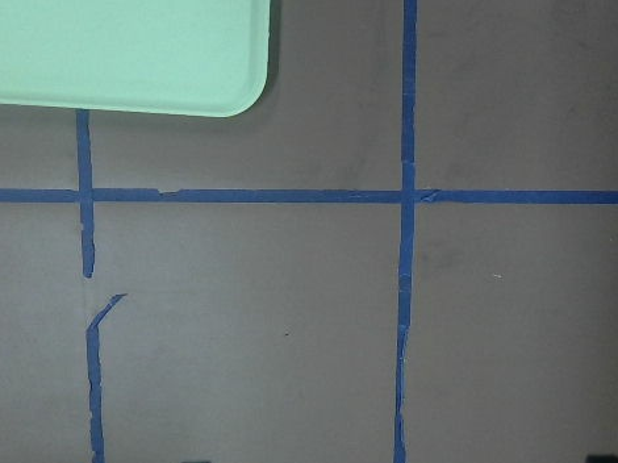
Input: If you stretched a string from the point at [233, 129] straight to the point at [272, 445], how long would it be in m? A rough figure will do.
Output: 0.24
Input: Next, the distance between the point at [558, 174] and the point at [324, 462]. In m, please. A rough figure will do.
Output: 0.29
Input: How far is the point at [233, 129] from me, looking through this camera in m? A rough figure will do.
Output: 0.46
